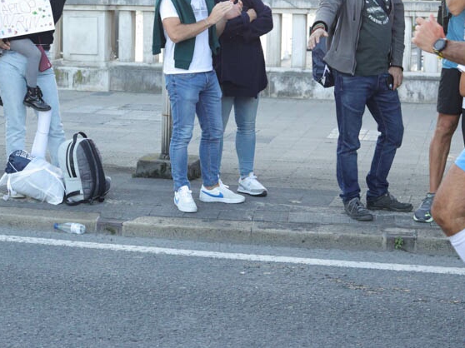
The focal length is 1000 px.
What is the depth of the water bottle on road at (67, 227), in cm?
665.2
